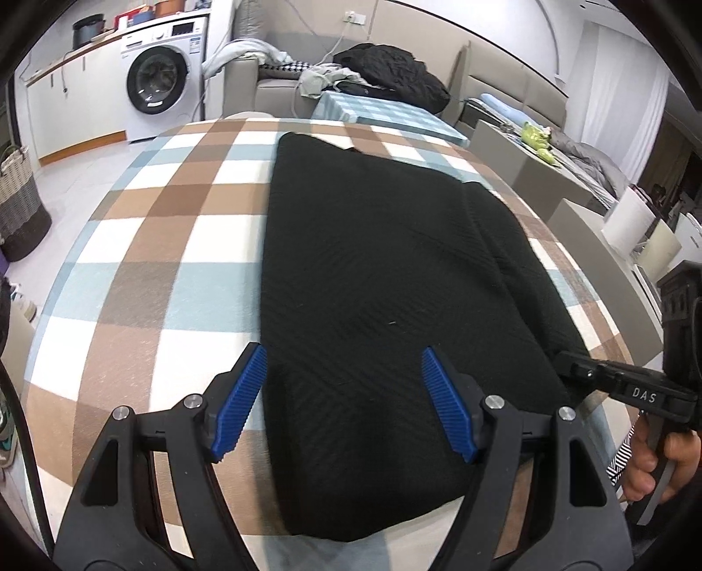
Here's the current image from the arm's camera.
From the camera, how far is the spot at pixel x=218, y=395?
Roughly 7.5 cm.
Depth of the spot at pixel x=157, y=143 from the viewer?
Roughly 39.6 cm.
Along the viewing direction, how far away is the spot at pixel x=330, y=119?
Roughly 133.0 cm.
